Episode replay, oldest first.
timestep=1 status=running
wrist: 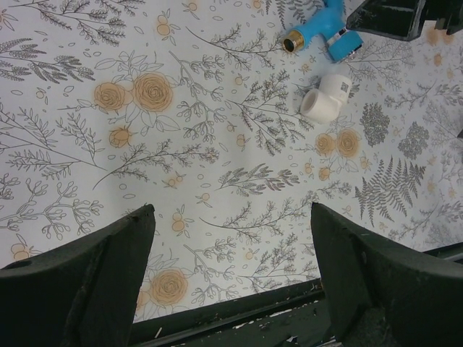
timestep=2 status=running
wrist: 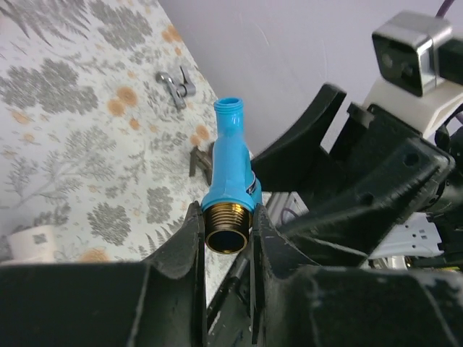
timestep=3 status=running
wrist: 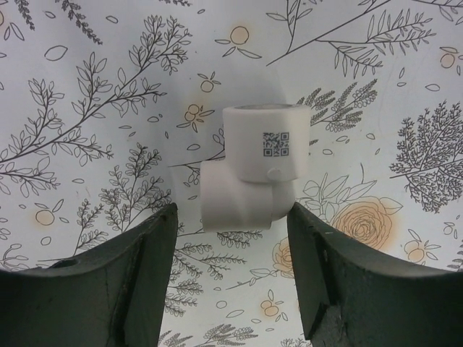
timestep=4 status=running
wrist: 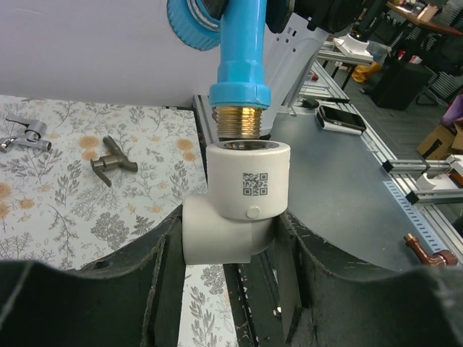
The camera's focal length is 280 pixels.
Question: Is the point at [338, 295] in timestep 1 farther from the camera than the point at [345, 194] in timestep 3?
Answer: No

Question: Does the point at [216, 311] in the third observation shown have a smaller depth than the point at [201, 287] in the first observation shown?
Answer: Yes

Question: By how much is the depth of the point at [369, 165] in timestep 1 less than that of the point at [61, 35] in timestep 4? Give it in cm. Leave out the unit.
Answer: 20.6

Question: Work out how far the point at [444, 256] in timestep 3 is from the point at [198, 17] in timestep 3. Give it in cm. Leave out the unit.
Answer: 20.1

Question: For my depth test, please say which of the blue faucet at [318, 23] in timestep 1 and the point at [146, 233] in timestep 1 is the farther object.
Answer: blue faucet at [318, 23] in timestep 1

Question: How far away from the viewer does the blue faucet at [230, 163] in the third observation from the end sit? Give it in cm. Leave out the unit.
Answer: 15.9

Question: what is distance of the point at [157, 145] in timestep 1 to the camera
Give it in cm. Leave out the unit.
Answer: 28.8

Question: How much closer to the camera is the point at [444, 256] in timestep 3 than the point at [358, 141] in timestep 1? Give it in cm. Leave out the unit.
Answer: 21.7

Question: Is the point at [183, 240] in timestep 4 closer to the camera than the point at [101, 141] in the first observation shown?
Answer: Yes

